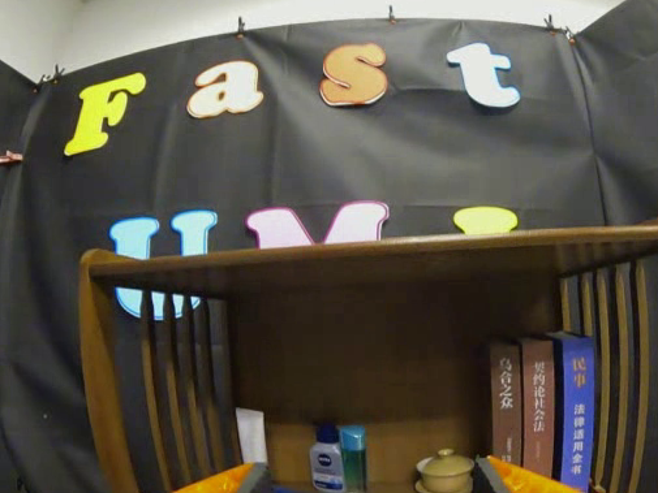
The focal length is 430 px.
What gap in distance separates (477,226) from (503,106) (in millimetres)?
475

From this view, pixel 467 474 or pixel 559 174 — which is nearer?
pixel 467 474

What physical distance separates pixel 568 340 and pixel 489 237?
233mm

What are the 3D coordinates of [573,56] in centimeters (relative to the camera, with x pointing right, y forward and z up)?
(84.0, 120.3, 82.0)

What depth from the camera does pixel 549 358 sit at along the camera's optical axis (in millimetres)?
431

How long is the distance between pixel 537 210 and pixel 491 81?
20.36 inches

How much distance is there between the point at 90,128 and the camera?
4.082ft

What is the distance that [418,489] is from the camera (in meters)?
0.513

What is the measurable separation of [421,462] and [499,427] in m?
0.187

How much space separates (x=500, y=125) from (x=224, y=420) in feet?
3.700

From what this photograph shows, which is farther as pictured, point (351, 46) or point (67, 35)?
point (67, 35)

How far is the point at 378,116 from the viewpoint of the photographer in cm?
119.0

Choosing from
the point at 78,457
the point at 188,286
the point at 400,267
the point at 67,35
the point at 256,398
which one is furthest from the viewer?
the point at 67,35

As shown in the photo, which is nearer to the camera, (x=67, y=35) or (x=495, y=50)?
(x=495, y=50)

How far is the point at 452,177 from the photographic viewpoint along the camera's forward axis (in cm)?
111.2

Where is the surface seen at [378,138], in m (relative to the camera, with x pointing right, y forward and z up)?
(0.133, 1.167, 0.353)

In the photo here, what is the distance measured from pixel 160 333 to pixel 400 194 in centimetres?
79.3

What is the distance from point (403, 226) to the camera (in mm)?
1085

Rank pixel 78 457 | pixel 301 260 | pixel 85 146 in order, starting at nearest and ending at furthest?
pixel 301 260, pixel 78 457, pixel 85 146

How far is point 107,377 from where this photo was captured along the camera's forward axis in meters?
0.336

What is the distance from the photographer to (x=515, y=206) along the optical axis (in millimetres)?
1071

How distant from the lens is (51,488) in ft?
3.043

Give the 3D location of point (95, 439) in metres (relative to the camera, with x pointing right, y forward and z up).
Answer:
(-0.223, 0.313, -0.194)
